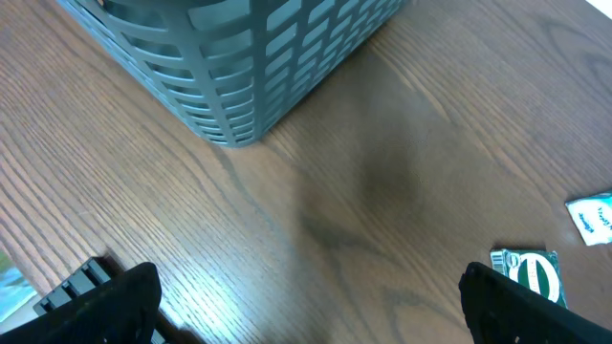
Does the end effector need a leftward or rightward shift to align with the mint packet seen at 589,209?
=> Right.
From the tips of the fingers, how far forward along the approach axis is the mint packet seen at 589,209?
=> About 0.23 metres.
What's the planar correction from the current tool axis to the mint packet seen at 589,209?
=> Right: 0.33 metres and down: 0.12 metres.
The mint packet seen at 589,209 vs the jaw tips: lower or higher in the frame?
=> Higher.
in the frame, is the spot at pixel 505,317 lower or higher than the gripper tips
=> Lower.
